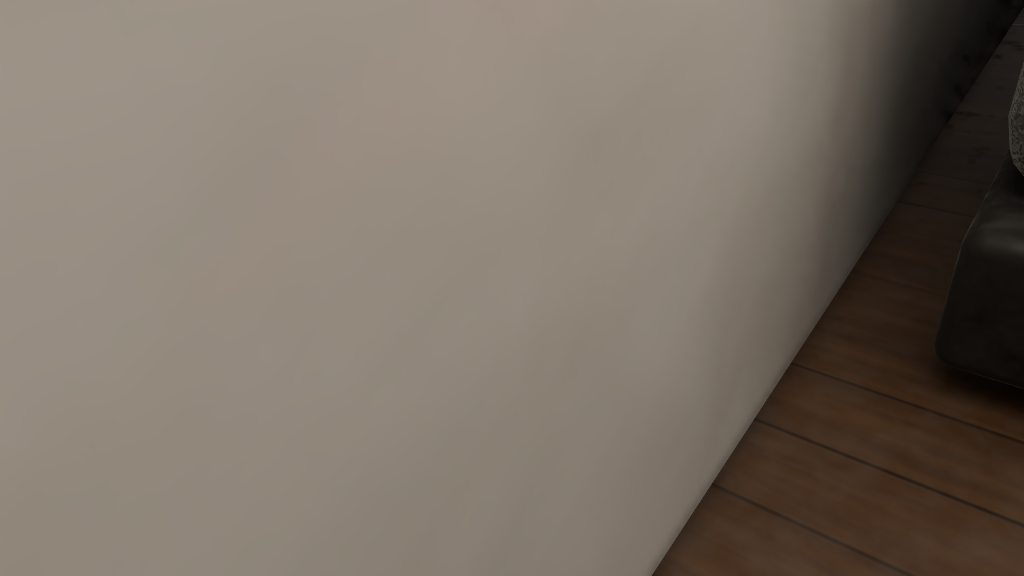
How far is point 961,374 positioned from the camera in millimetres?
1124

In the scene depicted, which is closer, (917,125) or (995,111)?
(917,125)

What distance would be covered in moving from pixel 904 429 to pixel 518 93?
88.6cm

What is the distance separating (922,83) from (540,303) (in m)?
1.197

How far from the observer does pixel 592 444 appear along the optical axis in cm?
67.0

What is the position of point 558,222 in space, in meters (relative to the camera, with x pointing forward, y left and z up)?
(0.517, -0.032, 0.046)

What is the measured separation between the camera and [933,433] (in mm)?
1043

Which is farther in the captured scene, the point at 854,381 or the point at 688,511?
the point at 854,381

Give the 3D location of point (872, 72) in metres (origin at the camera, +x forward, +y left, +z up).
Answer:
(1.073, -0.521, 0.312)

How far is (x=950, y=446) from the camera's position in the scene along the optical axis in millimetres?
1022

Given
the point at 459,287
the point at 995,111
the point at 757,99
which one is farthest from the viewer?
the point at 995,111

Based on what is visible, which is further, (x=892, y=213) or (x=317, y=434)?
(x=892, y=213)

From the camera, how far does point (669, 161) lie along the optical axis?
629 millimetres

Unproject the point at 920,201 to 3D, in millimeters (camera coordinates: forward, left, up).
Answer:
(1506, -829, 176)

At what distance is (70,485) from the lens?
0.290m

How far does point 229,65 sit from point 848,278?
1272mm

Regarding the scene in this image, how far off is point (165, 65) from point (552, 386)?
1.246 ft

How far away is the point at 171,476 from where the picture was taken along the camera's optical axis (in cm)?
32.6

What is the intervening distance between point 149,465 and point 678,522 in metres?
0.768

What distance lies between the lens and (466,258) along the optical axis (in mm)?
447

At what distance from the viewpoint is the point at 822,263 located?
1166 mm

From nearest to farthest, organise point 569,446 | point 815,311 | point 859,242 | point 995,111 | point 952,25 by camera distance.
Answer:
point 569,446
point 815,311
point 859,242
point 952,25
point 995,111

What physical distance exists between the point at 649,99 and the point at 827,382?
749 millimetres
